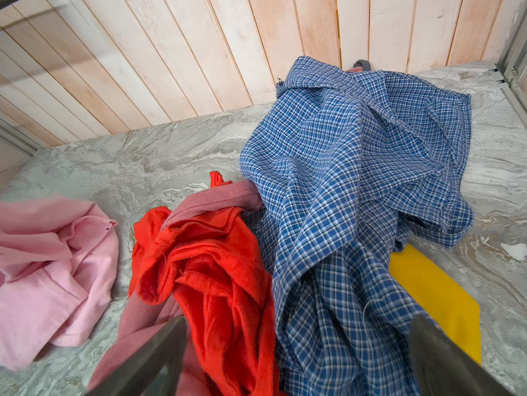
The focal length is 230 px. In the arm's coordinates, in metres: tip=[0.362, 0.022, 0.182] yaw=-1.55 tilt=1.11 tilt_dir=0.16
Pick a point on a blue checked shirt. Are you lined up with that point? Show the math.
Blue checked shirt: pixel (357, 166)
Spot straight below the gripper: (317, 341)
Offset right in the picture ≈ 0.040 m
Offset up in the picture ≈ 0.103 m
Picture right, in the arm's axes = (cos(yaw), sin(yaw)) = (cos(-1.55), sin(-1.55)) = (0.021, -1.000)
Picture up, in the arm's axes = (-sin(yaw), cos(yaw)) = (1.000, 0.021)
Move = offset right * picture right + offset up * picture up = 0.040 * (0.021, -1.000) + 0.103 * (1.000, 0.021) = (0.104, -0.038) m
New position = tip + move = (0.362, 0.022) + (0.104, -0.038) = (0.466, -0.016) m
Distance to move = sqrt(0.104^2 + (-0.038)^2) = 0.111 m
Lined up (within 0.02 m)? 0.111 >= 0.02, so no
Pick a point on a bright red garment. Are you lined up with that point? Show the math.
Bright red garment: pixel (212, 267)
Spot straight below the gripper: (317, 341)
Offset right in the picture ≈ -0.079 m
Offset up in the picture ≈ 0.049 m
Picture right, in the arm's axes = (cos(yaw), sin(yaw)) = (cos(-1.55), sin(-1.55)) = (0.021, -1.000)
Picture up, in the arm's axes = (-sin(yaw), cos(yaw)) = (1.000, 0.021)
Move = offset right * picture right + offset up * picture up = -0.079 * (0.021, -1.000) + 0.049 * (1.000, 0.021) = (0.047, 0.080) m
New position = tip + move = (0.362, 0.022) + (0.047, 0.080) = (0.409, 0.102) m
Distance to move = sqrt(0.047^2 + 0.080^2) = 0.093 m
Lined up (within 0.02 m)? 0.093 >= 0.02, so no
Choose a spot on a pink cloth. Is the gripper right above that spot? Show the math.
Pink cloth: pixel (38, 267)
Spot straight below the gripper: (317, 341)
Offset right in the picture ≈ -0.399 m
Offset up in the picture ≈ 0.099 m
Picture right, in the arm's axes = (cos(yaw), sin(yaw)) = (cos(-1.55), sin(-1.55)) = (0.021, -1.000)
Picture up, in the arm's axes = (-sin(yaw), cos(yaw)) = (1.000, 0.021)
Move = offset right * picture right + offset up * picture up = -0.399 * (0.021, -1.000) + 0.099 * (1.000, 0.021) = (0.091, 0.401) m
New position = tip + move = (0.362, 0.022) + (0.091, 0.401) = (0.453, 0.423) m
Distance to move = sqrt(0.091^2 + 0.401^2) = 0.411 m
Lined up (within 0.02 m)? 0.411 >= 0.02, so no
